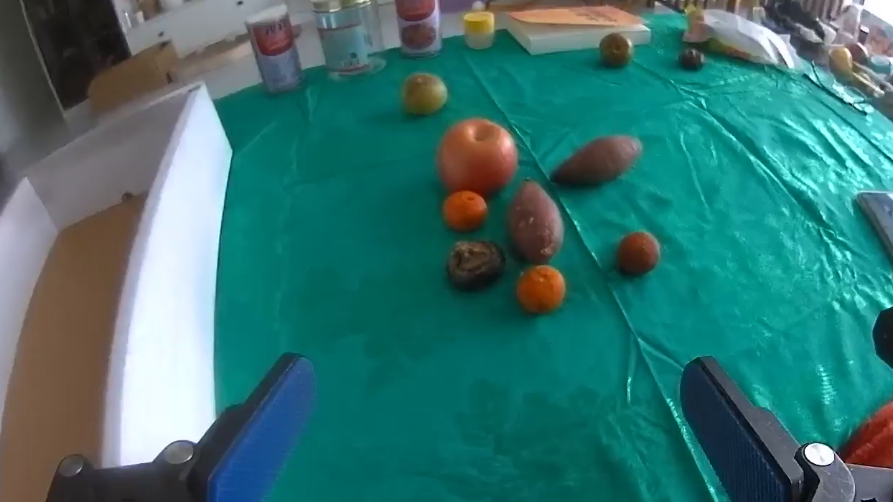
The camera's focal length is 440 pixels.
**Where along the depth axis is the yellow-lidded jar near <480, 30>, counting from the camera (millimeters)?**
Somewhere near 610 mm.

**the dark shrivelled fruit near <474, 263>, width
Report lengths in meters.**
About 0.040 m across.

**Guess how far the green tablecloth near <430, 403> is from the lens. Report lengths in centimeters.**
Its depth is about 25.5 cm.

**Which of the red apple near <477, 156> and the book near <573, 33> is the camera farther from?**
That's the book.

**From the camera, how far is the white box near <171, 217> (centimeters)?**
About 26.5 cm.

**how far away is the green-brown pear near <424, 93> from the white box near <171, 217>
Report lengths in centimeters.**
That's roughly 29.3 cm.

